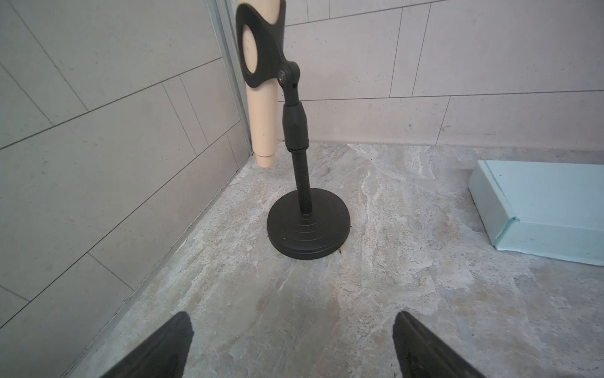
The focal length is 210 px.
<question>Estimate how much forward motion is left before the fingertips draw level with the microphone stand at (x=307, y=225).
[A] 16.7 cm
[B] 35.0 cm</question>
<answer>[A]</answer>
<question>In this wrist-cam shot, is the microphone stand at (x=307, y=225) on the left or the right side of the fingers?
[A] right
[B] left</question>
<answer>[A]</answer>
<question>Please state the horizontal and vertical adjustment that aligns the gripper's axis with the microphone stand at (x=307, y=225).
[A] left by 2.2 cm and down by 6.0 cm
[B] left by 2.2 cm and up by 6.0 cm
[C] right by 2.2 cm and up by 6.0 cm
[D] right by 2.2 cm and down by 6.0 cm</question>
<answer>[D]</answer>
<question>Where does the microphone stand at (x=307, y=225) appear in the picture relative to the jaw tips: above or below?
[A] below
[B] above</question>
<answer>[B]</answer>
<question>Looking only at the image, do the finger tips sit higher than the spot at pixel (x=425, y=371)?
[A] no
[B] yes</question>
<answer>[B]</answer>
